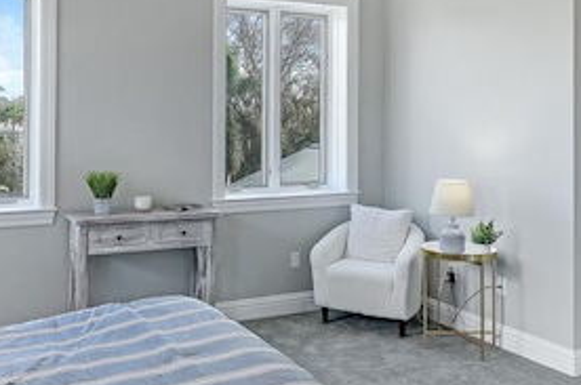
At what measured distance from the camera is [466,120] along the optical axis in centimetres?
458

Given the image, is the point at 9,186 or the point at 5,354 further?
the point at 9,186

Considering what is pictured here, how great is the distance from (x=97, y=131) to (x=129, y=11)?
83 centimetres

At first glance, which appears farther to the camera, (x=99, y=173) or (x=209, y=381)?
(x=99, y=173)

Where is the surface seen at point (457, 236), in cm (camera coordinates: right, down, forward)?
(100, 25, 414)

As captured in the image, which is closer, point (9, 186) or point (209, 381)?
point (209, 381)

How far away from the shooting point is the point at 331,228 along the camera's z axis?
5.09 m

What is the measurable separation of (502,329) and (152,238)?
2.27m

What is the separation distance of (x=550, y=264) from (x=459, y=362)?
2.57ft

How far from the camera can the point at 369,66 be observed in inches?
204

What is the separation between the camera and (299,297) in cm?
500

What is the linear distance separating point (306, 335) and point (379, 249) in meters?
0.78

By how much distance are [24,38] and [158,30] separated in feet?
2.89

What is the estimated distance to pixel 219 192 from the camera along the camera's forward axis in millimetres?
4649

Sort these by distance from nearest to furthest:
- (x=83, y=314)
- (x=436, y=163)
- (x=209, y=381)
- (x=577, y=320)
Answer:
1. (x=209, y=381)
2. (x=83, y=314)
3. (x=577, y=320)
4. (x=436, y=163)

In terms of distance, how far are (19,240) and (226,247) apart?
4.66 feet

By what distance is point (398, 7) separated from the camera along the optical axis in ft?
16.7

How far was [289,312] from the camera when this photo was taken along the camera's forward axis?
4935 millimetres

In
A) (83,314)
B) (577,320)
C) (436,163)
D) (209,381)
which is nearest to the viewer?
(209,381)

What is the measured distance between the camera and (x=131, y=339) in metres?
2.42

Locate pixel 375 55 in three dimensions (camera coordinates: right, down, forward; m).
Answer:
(0.66, -1.10, 5.21)

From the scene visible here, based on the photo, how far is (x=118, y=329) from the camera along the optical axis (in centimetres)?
252

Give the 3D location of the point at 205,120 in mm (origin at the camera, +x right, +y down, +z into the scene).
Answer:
(-609, -510, 4544)
